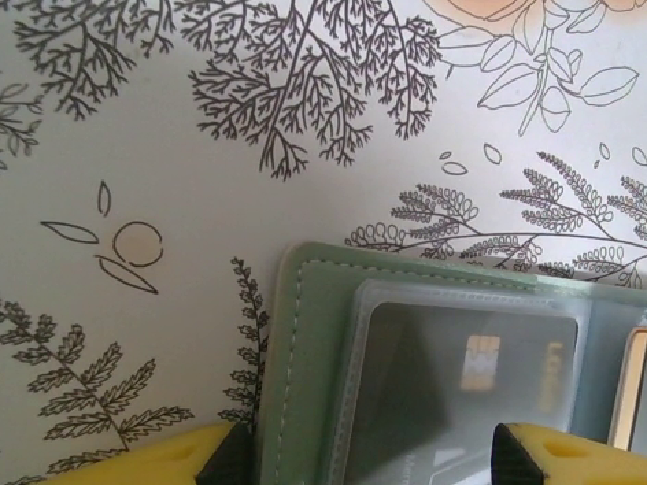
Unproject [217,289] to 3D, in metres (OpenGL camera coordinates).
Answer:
(-0.018, -0.008, -0.092)

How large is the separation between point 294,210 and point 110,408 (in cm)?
4.4

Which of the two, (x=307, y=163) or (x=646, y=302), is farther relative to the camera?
(x=646, y=302)

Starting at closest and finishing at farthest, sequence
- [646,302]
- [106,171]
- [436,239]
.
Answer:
[106,171] < [436,239] < [646,302]

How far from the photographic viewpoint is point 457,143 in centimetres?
10.8

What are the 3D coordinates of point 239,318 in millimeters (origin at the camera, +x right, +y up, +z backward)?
(-14, -13, -93)

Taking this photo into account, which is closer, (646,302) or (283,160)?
(283,160)

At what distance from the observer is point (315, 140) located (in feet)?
0.315

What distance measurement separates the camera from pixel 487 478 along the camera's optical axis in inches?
4.24

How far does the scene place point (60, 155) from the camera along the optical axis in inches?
3.19

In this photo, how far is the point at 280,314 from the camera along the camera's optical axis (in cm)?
9.4

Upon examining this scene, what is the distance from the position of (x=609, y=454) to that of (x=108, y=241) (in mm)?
80

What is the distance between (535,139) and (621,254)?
0.041 metres

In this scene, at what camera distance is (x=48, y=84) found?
8.0cm

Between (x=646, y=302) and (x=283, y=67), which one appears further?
(x=646, y=302)

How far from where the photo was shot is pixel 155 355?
89mm

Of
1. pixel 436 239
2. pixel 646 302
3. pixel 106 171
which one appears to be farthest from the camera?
pixel 646 302

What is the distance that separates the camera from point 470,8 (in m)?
0.106

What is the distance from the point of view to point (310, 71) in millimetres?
95

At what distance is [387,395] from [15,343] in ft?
0.198

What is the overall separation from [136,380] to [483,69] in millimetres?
88

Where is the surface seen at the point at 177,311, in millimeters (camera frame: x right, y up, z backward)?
(-24, -11, -89)

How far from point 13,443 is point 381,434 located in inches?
2.34
